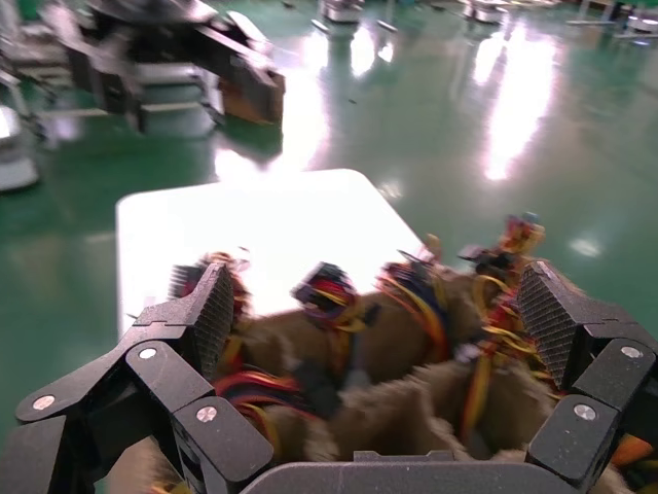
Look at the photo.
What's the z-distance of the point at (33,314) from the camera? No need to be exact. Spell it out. one hundred forty-six centimetres
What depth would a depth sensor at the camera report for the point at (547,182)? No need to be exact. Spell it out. two hundred fifty-eight centimetres
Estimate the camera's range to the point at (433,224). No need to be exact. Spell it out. two hundred fourteen centimetres
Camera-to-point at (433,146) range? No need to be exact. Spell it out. two hundred seventy-eight centimetres
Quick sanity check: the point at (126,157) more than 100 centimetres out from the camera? yes
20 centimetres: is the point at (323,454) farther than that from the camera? yes
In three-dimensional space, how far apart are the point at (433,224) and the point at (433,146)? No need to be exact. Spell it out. eighty-four centimetres
